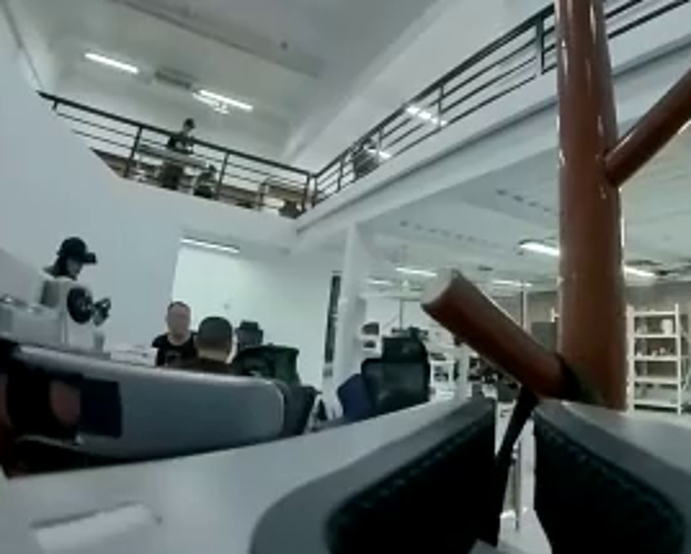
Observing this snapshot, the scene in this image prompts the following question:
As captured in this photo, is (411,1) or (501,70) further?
(411,1)

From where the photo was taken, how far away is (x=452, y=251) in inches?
241.49

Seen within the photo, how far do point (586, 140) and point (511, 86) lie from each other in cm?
322.3

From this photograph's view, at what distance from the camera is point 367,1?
16.838 feet

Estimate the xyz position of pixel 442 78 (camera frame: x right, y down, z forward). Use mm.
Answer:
(866, -2008, 3580)

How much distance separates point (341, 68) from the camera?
6380 millimetres

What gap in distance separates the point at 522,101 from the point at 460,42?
3071 mm

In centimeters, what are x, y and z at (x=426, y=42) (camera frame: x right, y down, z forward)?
(89.5, -314.5, 466.0)

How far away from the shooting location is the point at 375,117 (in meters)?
6.966

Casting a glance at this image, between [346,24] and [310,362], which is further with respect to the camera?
[310,362]

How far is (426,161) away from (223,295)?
5320mm

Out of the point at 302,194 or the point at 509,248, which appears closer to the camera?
the point at 509,248

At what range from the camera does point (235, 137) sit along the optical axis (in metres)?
10.553

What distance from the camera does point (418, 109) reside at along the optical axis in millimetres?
4114

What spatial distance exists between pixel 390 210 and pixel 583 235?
3.823m

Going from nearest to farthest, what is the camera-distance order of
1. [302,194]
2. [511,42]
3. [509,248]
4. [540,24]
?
[540,24] → [511,42] → [509,248] → [302,194]

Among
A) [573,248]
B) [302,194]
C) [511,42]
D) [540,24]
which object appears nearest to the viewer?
[573,248]

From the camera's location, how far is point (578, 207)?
16.1cm

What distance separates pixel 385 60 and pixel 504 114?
3570mm

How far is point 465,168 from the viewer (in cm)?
277.4

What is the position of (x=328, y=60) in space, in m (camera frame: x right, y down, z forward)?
(-0.526, -3.870, 6.756)

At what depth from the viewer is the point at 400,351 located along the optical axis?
2642 mm

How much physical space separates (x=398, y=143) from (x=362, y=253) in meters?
1.377
